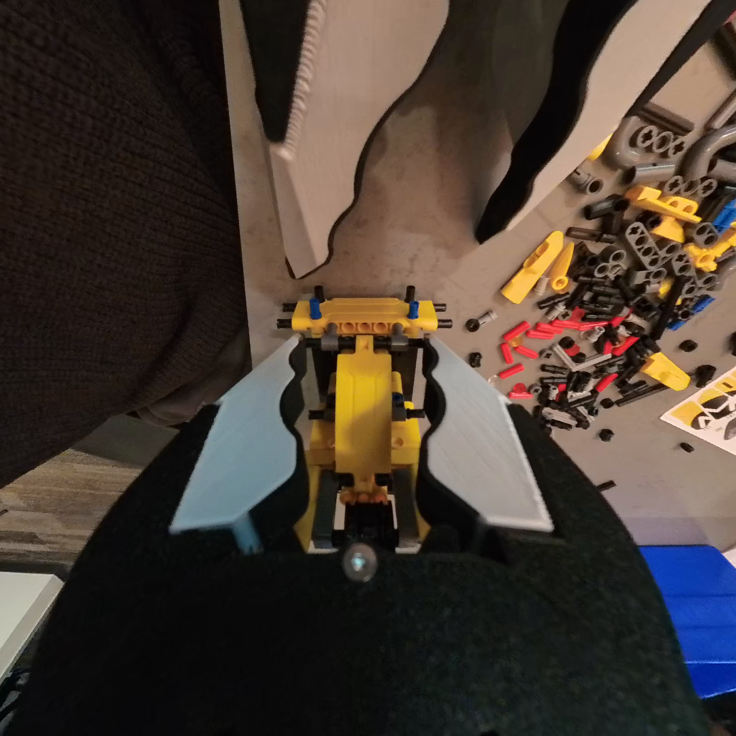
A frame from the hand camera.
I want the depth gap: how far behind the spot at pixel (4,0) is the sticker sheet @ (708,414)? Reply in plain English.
Measured from the camera, the sticker sheet @ (708,414) sits behind the spot at pixel (4,0) by 13 centimetres.
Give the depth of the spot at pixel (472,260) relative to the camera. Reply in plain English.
The distance between the camera and the spot at pixel (472,260) comes out to 17 centimetres.
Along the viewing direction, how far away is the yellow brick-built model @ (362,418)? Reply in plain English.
From where the picture was taken, the yellow brick-built model @ (362,418) is about 13 centimetres away.
